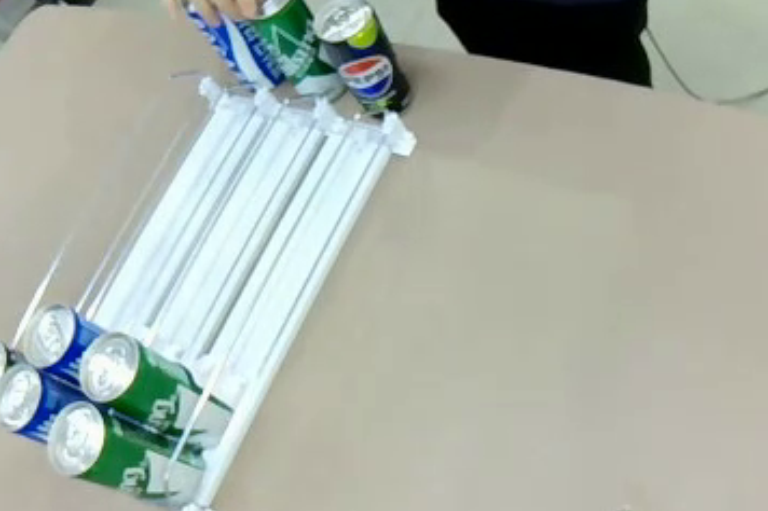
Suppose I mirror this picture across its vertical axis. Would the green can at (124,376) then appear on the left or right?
right
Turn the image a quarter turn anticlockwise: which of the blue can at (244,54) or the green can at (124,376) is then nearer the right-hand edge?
the green can
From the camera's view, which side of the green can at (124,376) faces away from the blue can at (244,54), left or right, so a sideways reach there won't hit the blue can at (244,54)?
left
